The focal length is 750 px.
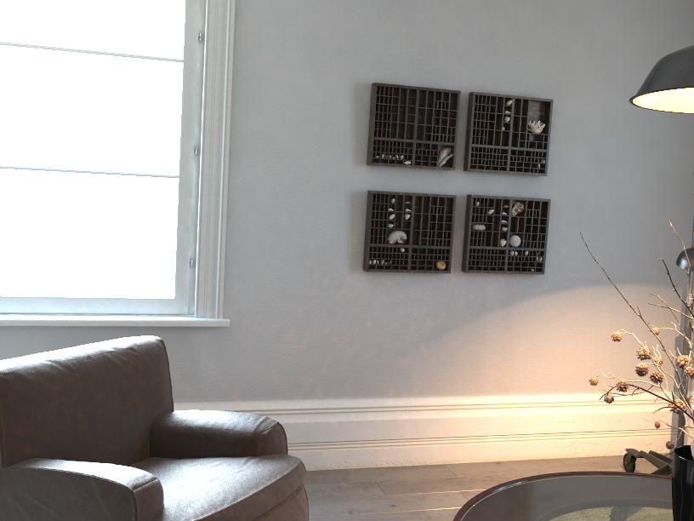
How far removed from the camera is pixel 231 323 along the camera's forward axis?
12.4ft

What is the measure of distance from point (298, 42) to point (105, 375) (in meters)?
1.90

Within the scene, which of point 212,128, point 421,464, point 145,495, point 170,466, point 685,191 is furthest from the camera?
point 685,191

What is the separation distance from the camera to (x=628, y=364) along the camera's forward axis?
434cm

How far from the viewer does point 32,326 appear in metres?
3.56

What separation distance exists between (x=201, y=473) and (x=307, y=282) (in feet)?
4.72

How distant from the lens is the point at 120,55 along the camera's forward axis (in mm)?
3585

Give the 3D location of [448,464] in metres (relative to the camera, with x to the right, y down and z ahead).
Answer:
(0.55, 1.09, 4.06)

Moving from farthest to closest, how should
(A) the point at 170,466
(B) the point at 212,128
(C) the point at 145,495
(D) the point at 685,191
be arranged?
(D) the point at 685,191 > (B) the point at 212,128 > (A) the point at 170,466 > (C) the point at 145,495

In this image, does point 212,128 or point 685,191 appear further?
point 685,191

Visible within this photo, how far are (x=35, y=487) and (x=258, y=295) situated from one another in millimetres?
1639

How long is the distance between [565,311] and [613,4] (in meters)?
1.74

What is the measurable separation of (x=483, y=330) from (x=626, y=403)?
3.28ft

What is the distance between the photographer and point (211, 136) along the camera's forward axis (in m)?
3.66

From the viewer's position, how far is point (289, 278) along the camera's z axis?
3.82 meters

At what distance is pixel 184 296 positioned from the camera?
375 cm

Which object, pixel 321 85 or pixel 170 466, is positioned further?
pixel 321 85

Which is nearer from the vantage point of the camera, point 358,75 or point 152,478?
point 152,478

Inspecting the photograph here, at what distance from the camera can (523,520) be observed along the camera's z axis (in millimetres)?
2150

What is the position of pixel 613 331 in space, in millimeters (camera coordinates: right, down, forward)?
(1534, 409, 4298)

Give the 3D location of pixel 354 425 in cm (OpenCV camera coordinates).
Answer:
(4, 85, 392)

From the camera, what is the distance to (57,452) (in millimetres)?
2538

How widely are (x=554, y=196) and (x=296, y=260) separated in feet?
4.88
